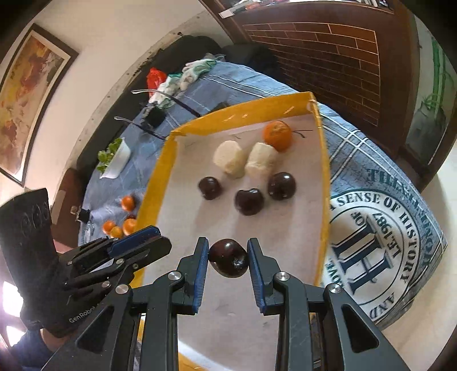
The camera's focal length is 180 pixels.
Tell me if the dark round plum at (228, 262) is wider than 10 mm.
A. Yes
B. No
=> A. Yes
Find the depth of the dark round plum at (228, 262).
A. 217 mm
B. 108 mm
=> B. 108 mm
How far is the tray at (155, 185) from where the picture was taken?
A. 127 mm
B. 258 mm
=> B. 258 mm
